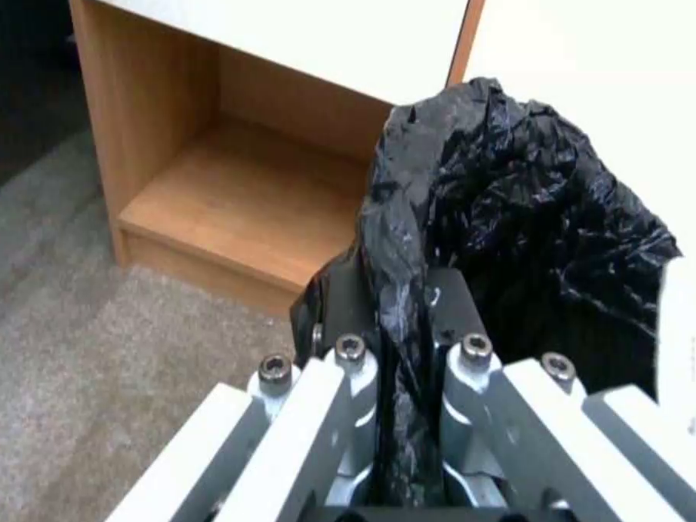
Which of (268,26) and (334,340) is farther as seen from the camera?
(268,26)

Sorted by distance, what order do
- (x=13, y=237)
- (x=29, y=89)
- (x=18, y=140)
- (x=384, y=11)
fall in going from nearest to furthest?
(x=384, y=11) → (x=13, y=237) → (x=18, y=140) → (x=29, y=89)

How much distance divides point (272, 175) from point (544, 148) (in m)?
0.526

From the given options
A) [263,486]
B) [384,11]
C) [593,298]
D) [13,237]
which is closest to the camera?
[263,486]

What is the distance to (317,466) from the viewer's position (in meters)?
0.070

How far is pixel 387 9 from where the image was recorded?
0.317 metres

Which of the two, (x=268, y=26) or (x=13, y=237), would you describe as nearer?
(x=268, y=26)

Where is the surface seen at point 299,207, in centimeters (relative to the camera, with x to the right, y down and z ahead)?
(-7.5, -6.3, 58.8)

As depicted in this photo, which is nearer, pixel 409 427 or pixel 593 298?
pixel 409 427

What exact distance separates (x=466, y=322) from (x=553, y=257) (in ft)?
0.254

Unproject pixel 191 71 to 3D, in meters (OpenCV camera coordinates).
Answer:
(-0.246, -0.224, 0.593)

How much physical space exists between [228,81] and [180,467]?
71.5 cm

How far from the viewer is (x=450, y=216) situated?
14.7cm

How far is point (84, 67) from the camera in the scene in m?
0.403

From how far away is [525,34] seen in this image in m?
0.335

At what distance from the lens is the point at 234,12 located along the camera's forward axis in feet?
1.129

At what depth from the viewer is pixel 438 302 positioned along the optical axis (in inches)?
4.08

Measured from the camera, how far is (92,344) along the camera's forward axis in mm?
460

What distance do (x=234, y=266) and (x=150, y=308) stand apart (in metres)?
0.123

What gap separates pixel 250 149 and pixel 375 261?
60.6cm

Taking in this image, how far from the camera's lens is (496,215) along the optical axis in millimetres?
149

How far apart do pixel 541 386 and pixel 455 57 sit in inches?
11.99

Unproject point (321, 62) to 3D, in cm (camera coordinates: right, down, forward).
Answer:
(-2.5, -13.9, 35.1)
